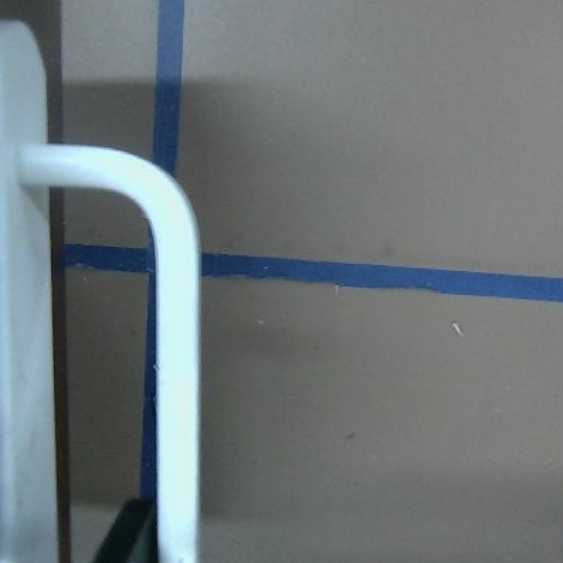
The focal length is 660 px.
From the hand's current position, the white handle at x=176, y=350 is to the left.
